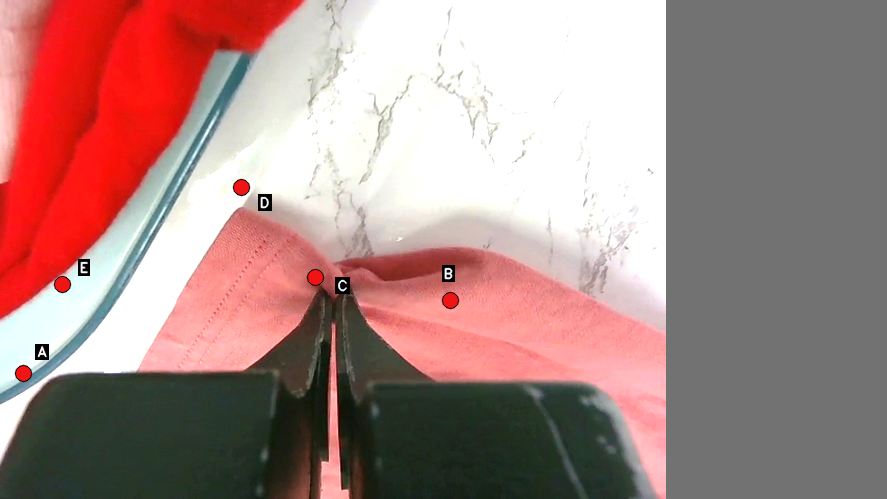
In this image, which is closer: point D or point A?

point A

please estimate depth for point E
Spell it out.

seven centimetres

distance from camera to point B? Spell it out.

fifteen centimetres

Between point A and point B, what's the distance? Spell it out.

twelve centimetres

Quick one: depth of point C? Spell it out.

fifteen centimetres

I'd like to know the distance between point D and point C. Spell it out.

four centimetres

